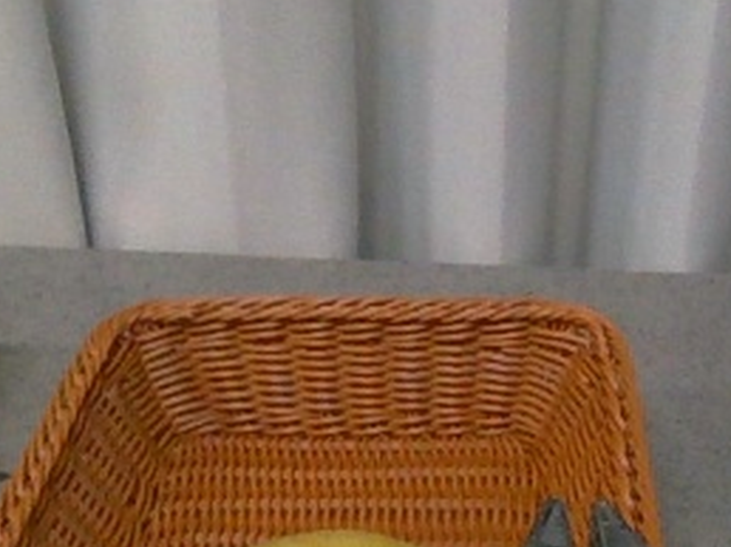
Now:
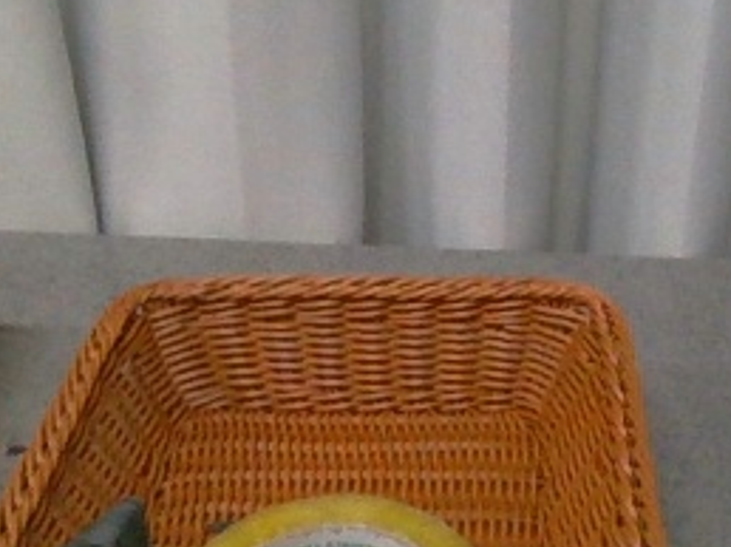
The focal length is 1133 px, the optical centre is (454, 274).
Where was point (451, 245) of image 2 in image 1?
[448, 259]
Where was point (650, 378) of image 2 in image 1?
[651, 399]
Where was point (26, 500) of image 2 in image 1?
[7, 536]
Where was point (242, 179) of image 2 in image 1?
[234, 193]
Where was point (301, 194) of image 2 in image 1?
[294, 208]
